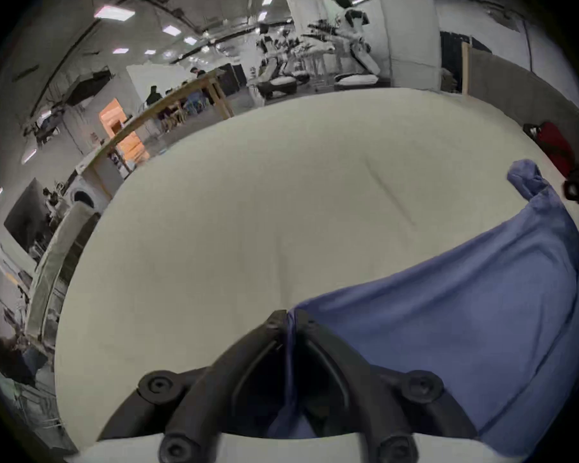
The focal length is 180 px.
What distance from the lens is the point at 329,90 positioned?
2451mm

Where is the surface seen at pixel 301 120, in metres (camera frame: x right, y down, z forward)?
(0.033, -0.312, 0.450)

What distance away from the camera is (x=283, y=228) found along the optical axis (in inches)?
8.89

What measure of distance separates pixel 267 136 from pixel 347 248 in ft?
1.228

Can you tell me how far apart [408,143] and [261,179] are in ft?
1.006

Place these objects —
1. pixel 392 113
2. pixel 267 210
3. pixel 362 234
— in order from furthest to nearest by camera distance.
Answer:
pixel 392 113, pixel 267 210, pixel 362 234

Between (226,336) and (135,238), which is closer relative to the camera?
(226,336)

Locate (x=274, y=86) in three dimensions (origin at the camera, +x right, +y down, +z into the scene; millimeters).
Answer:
(-252, -2510, 2479)

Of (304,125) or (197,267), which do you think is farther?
(304,125)

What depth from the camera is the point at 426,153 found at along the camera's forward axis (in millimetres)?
263

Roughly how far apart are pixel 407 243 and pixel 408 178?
0.400 ft

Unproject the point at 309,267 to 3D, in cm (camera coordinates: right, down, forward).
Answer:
(2.1, 3.7, 18.4)

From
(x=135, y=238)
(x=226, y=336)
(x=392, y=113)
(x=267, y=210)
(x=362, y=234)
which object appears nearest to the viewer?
(x=226, y=336)

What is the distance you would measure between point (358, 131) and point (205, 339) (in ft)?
1.505

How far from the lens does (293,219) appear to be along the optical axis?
0.231m

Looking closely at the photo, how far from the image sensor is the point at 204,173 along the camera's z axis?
0.383 m

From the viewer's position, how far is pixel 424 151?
0.267 metres

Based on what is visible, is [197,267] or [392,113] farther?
[392,113]

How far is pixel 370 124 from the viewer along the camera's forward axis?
364 mm

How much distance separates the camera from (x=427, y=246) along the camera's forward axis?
16.3 cm

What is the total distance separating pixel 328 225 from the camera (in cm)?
21.3

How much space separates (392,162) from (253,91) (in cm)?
360.2

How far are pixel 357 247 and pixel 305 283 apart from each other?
6.7 cm
